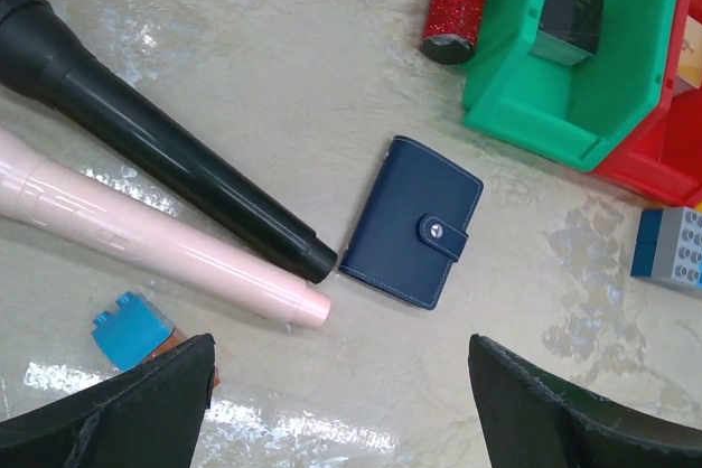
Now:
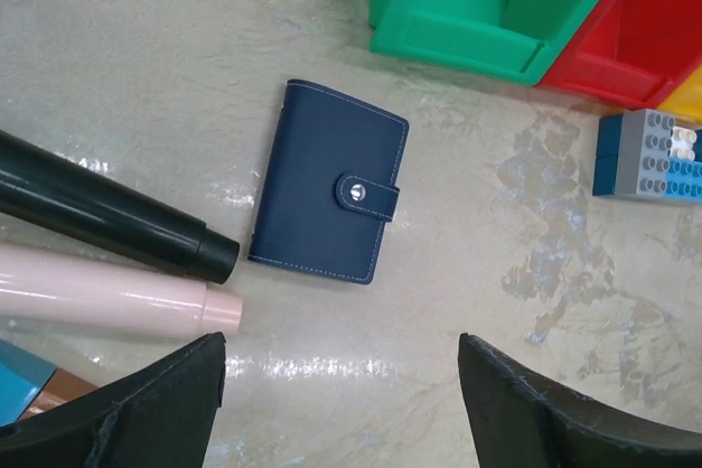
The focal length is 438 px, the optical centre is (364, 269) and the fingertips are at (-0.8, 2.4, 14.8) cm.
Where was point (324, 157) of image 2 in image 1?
[413, 199]
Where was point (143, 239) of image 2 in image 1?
[269, 233]
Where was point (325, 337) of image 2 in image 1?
[386, 351]
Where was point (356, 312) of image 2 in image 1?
[415, 335]
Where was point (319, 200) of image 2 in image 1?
[404, 232]
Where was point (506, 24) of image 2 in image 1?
[571, 120]
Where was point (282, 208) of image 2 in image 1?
[374, 233]
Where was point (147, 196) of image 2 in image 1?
[275, 200]
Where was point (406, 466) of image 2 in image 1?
out of view
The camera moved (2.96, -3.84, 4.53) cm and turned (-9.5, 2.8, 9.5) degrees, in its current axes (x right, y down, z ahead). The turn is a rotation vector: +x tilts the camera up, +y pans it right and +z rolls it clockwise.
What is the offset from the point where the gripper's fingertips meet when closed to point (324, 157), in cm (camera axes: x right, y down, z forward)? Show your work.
In image 1: (413, 199)
Lens distortion: small
With the camera's turn undone = (413, 199) rotated by (9.5, -2.8, -9.5) degrees = (374, 117)
Disparity in x = 374 − 324 = 50 px
Pixels from centre = 374 − 364 = 10 px
Depth = (focal length × move right − pixels from centre × move ahead) / disparity = (438 × 2.96 − 10 × 4.53) / 50 = (1296.48 − 45.3) / 50 = 1251.18 / 50 = 25.0 cm
Right of the camera = (x − centre x) × depth / focal length = (324 − 364) × 25.0 / 438 = -2.3 cm
Down from the camera = (y − centre y) × depth / focal length = (157 − 269) × 25.0 / 438 = -6.4 cm
Offset = (right, down, depth) − fingertips = (-2.3, -6.4, 25.0) − (-0.8, 2.4, 14.8) = (-1.5, -8.8, 10.2) cm
Is that point where the fingertips would close? no
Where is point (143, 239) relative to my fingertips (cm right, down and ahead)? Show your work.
In image 1: (269, 233)
Lens distortion: small
With the camera's turn undone = (269, 233) rotated by (9.5, -2.8, -9.5) degrees = (233, 176)
Disparity in x = 233 − 143 = 90 px
Pixels from centre = 233 − 364 = -131 px
Depth = (focal length × move right − pixels from centre × move ahead) / disparity = (438 × 2.96 − (-131) × 4.53) / 90 = (1296.48 − (-593.43)) / 90 = 1889.91 / 90 = 21.0 cm
Right of the camera = (x − centre x) × depth / focal length = (143 − 364) × 21.0 / 438 = -10.6 cm
Down from the camera = (y − centre y) × depth / focal length = (239 − 269) × 21.0 / 438 = -1.4 cm
Offset = (right, down, depth) − fingertips = (-10.6, -1.4, 21.0) − (-0.8, 2.4, 14.8) = (-9.8, -3.8, 6.2) cm
Is that point where the fingertips would close? no
